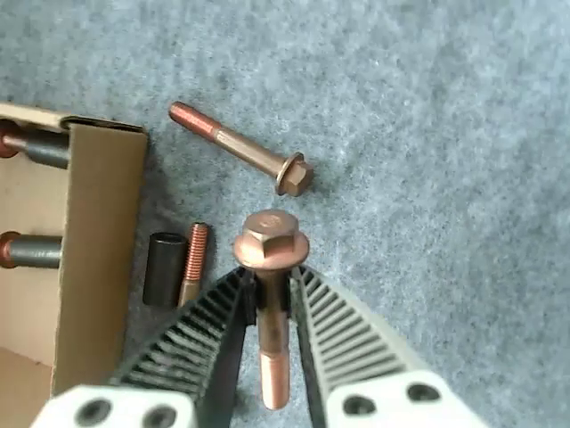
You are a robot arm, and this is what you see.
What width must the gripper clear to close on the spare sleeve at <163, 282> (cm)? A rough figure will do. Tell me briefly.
Best guess: 2 centimetres.
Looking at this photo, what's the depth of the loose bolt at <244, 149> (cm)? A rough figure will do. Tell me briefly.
The loose bolt at <244, 149> sits about 18 centimetres away.
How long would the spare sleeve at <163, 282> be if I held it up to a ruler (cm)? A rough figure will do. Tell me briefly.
My estimate is 4 centimetres.
